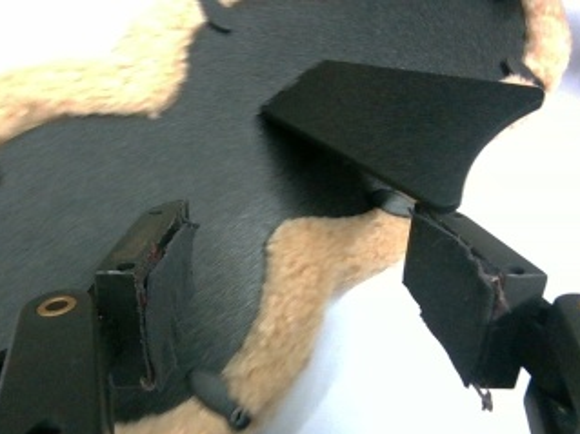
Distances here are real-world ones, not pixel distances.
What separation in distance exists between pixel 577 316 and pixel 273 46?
0.448ft

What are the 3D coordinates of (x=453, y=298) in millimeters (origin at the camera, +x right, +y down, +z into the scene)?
(34, 17, 84)

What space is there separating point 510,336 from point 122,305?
70 millimetres

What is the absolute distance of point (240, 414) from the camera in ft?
0.40

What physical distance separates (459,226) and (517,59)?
0.15 metres

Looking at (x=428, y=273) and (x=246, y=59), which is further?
(x=246, y=59)

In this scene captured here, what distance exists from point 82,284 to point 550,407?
0.384ft

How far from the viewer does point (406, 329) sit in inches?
6.07

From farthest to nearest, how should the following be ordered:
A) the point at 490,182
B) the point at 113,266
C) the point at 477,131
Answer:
the point at 490,182, the point at 477,131, the point at 113,266

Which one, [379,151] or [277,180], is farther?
[277,180]

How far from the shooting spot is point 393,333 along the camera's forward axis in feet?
0.50

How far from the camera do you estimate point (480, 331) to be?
7.5 centimetres

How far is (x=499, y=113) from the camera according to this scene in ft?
0.40

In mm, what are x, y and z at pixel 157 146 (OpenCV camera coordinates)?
(-47, -25, 138)

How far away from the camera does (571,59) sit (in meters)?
0.27

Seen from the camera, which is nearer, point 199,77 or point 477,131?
point 477,131

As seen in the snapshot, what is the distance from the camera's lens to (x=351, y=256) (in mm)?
144

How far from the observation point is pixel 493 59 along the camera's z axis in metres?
0.19

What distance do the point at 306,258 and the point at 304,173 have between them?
0.111ft

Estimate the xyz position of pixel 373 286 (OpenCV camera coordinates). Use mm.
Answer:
(33, 28, 162)

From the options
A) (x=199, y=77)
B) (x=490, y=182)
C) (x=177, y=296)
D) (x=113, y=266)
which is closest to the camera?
(x=113, y=266)

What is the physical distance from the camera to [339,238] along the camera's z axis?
0.477ft

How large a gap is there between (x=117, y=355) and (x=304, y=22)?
14.6 centimetres
